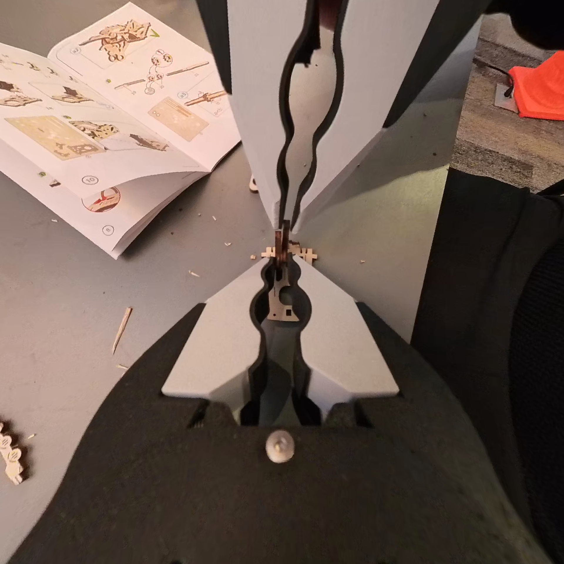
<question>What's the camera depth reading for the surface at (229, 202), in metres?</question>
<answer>0.17 metres</answer>
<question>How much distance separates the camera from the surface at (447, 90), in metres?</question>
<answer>0.21 metres</answer>
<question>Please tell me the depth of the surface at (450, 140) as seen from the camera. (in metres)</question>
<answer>0.20 metres</answer>
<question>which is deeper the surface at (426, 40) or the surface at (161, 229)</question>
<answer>the surface at (161, 229)</answer>
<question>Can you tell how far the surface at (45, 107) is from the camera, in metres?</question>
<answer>0.14 metres</answer>
